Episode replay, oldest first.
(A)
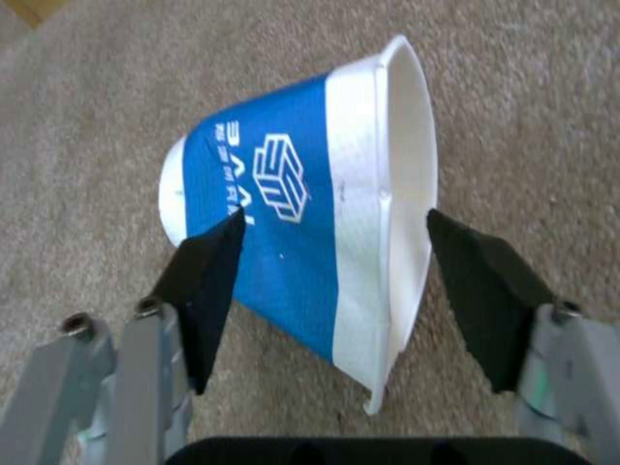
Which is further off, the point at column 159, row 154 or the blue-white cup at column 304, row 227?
the point at column 159, row 154
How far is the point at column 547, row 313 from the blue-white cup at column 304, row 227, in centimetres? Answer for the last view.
approx. 8.6cm
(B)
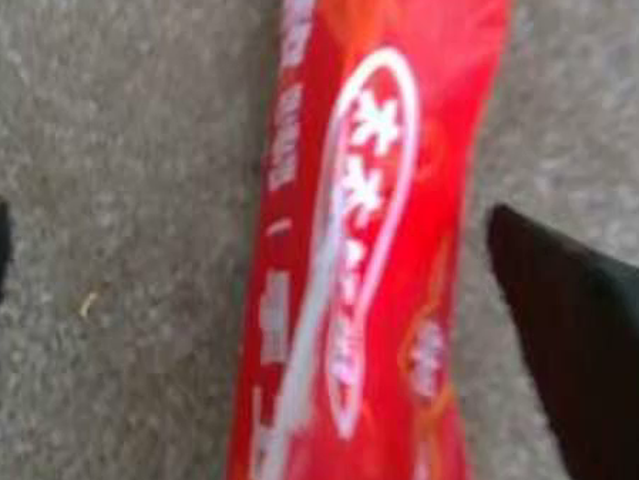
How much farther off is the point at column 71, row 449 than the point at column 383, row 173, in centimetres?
approx. 3.8cm
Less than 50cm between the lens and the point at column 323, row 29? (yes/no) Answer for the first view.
yes
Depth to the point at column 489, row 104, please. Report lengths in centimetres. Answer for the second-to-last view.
approx. 18.3cm
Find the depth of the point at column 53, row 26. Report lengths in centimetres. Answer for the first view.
approx. 40.4cm
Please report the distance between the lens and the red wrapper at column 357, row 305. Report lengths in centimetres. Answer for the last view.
approx. 11.4cm
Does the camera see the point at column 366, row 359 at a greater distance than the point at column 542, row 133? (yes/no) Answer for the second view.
no
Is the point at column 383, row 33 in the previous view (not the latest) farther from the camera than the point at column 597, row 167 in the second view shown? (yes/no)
yes
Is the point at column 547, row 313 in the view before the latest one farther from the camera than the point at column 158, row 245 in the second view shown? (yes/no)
no
